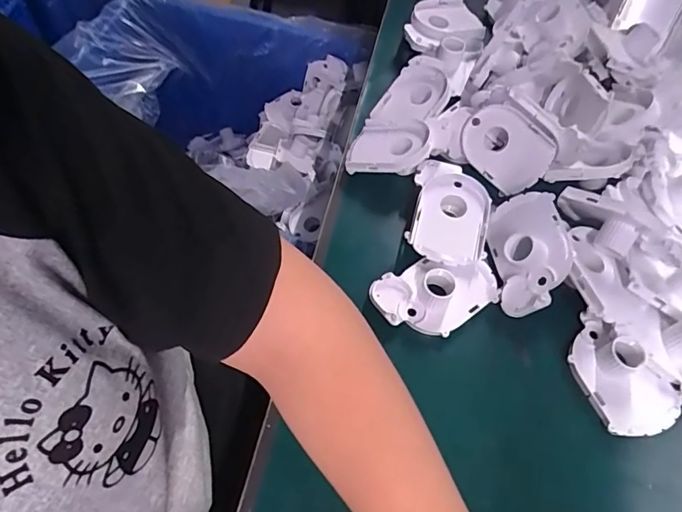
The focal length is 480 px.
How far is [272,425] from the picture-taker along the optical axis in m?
0.338

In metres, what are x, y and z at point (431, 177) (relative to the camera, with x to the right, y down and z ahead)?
(0.084, -0.073, 0.445)

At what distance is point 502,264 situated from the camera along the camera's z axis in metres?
0.422

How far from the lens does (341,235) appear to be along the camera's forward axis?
1.439ft

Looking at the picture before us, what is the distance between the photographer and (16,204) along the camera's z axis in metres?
0.194

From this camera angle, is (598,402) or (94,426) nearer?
(94,426)

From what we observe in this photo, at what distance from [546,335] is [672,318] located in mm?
102

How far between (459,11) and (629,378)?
438 millimetres

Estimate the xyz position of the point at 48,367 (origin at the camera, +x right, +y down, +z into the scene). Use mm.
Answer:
(-131, 50, 218)

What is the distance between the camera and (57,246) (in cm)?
21.0

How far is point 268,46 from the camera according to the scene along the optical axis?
0.800m

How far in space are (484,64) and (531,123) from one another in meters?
0.091

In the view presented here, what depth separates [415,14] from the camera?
0.557 m

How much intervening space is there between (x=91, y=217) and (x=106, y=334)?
70 millimetres

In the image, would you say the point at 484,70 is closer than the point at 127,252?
No

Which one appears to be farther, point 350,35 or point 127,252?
point 350,35

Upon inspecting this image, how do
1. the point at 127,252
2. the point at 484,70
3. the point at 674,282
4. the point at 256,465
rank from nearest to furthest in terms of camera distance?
the point at 127,252 → the point at 256,465 → the point at 674,282 → the point at 484,70

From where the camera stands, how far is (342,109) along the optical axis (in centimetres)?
76.3

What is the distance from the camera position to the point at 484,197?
1.419 ft

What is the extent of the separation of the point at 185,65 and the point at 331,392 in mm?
737

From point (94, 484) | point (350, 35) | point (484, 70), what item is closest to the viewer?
point (94, 484)

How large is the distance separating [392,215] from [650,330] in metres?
0.239

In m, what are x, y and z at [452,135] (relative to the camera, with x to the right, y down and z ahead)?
(0.106, -0.114, 0.456)
